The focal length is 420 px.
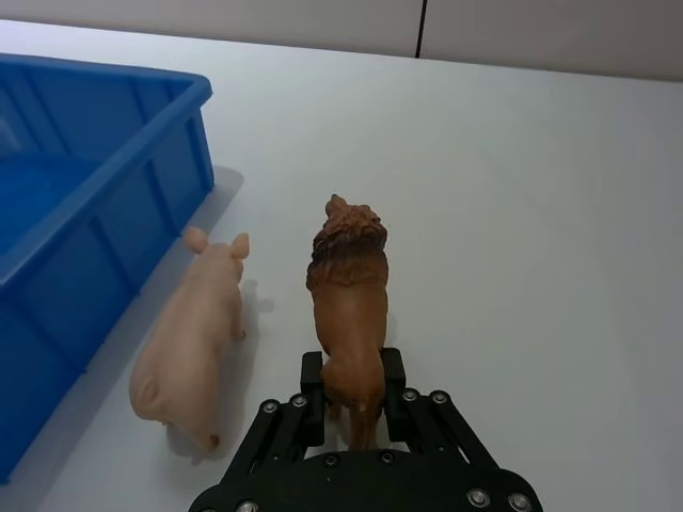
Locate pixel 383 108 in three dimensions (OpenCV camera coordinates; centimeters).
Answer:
(4.0, -13.6, 38.4)

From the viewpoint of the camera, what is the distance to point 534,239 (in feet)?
0.870

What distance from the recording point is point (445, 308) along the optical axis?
0.227 meters

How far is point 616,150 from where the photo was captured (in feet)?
1.111

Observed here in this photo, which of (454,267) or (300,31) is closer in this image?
(454,267)

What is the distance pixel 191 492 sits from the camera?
0.161m

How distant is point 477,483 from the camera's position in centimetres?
10.1

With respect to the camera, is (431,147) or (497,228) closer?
(497,228)

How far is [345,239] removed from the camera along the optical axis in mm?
163

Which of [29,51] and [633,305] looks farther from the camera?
[29,51]

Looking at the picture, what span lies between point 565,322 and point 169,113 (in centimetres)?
23.9

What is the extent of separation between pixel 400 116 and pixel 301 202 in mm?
146

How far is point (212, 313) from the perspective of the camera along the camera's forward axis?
0.164 m

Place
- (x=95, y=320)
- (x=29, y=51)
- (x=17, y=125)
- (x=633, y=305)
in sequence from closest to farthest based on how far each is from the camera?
(x=95, y=320), (x=633, y=305), (x=17, y=125), (x=29, y=51)

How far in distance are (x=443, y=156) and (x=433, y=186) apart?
4.2 cm

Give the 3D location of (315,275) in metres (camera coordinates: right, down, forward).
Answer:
(-0.010, 0.008, 0.166)

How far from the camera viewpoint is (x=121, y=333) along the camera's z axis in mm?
211

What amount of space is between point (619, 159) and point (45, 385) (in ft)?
1.312

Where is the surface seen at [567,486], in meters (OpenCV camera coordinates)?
(0.090, 0.091, 0.165)

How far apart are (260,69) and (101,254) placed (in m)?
0.312

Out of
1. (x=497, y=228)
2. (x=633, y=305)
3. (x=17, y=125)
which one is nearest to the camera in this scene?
(x=633, y=305)

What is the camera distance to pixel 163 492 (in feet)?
0.528

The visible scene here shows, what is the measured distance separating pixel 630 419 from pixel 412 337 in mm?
101
